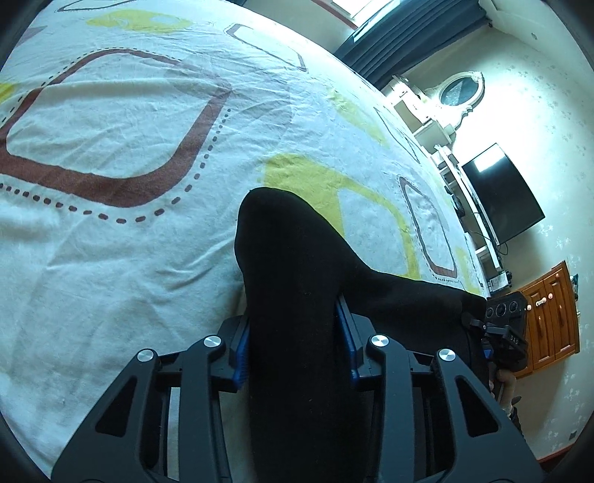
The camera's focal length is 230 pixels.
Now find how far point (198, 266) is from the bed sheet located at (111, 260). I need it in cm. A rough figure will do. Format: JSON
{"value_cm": 5}
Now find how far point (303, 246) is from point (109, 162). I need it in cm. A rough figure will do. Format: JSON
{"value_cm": 13}
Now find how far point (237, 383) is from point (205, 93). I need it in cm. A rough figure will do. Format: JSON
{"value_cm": 25}
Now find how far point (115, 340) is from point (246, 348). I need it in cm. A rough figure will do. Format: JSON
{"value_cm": 6}
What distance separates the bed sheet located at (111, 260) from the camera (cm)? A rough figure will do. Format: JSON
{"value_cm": 9}
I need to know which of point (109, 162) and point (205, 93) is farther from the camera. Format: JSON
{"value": "point (205, 93)"}
